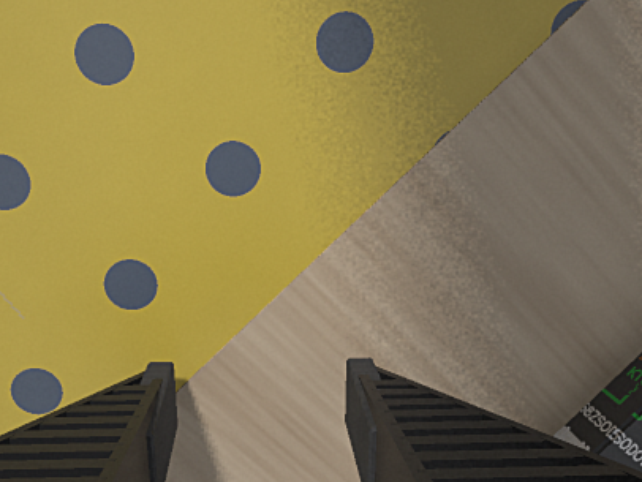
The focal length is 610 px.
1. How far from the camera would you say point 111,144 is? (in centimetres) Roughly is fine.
13cm
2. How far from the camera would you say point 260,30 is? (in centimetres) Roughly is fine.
13cm
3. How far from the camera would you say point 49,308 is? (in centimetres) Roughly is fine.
14cm
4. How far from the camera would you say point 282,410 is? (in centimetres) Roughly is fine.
15cm
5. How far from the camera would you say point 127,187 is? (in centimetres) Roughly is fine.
13cm
